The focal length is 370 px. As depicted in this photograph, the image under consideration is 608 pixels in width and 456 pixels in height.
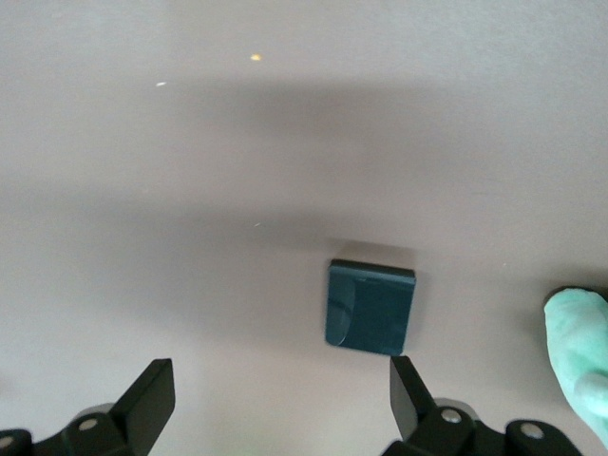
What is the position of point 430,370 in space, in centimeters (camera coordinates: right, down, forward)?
(11.6, 13.1, 34.1)

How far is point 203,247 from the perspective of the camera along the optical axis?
1.134ft

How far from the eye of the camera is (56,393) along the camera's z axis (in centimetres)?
50.8

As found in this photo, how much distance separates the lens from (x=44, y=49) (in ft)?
0.996

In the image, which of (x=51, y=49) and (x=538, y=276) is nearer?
(x=538, y=276)

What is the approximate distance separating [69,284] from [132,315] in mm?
81

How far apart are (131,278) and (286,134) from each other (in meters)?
0.233

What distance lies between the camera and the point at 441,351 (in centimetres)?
33.0

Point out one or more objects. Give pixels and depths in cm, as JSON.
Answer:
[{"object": "green plush toy", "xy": [581, 356], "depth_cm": 23.1}]

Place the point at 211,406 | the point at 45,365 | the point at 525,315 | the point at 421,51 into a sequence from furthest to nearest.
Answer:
the point at 45,365
the point at 211,406
the point at 525,315
the point at 421,51

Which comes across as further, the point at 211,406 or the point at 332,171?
the point at 211,406

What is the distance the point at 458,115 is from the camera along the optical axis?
249 millimetres

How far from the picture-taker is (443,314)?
1.031 feet

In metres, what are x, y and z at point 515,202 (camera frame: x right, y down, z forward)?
(0.151, -0.019, 0.263)

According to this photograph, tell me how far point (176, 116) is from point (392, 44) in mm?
176

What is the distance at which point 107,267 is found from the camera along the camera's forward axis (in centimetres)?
38.6

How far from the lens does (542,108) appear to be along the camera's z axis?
236 millimetres

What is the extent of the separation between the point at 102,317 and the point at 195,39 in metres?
0.324
